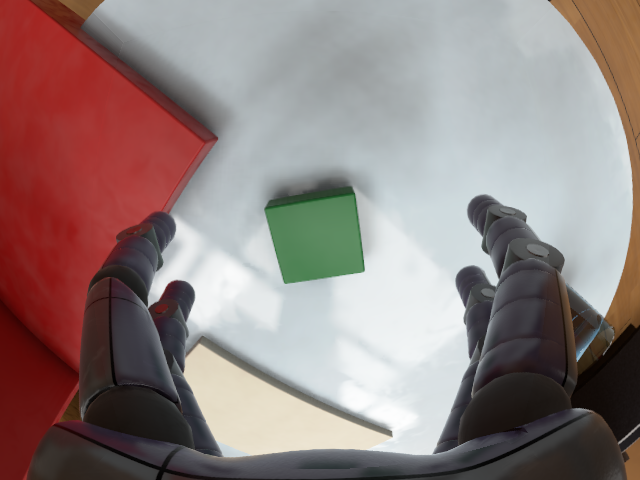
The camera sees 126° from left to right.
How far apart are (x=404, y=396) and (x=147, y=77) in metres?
0.47

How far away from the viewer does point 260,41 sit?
182 millimetres

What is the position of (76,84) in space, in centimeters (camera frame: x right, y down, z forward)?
(-20.3, -13.0, 15.8)

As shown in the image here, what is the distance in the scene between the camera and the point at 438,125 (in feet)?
0.69

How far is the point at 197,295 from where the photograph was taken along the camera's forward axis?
278 millimetres

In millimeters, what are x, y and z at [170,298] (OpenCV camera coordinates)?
(-82, 32, 143)

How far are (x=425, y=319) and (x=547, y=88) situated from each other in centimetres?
26.9

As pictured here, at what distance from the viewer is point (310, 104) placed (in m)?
0.20

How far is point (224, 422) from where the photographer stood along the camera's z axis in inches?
14.35

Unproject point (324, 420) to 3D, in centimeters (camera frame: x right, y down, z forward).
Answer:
(0.6, 25.2, 35.4)

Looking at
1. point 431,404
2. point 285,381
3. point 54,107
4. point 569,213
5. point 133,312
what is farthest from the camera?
point 431,404

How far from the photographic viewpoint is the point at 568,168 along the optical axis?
219mm

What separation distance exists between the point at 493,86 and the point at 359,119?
12.3 centimetres

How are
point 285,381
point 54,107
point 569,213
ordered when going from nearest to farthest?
point 54,107, point 569,213, point 285,381

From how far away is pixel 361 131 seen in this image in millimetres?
214

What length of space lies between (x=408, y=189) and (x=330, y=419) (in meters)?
0.32

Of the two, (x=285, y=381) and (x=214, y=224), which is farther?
(x=285, y=381)

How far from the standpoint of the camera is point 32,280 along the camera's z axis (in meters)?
0.24

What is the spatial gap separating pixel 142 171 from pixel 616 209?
523 mm

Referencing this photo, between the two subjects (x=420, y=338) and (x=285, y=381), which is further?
(x=285, y=381)

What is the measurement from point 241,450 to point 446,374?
37.0 cm

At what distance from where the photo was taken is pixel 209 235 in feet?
0.82

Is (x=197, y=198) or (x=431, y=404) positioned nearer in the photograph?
(x=197, y=198)
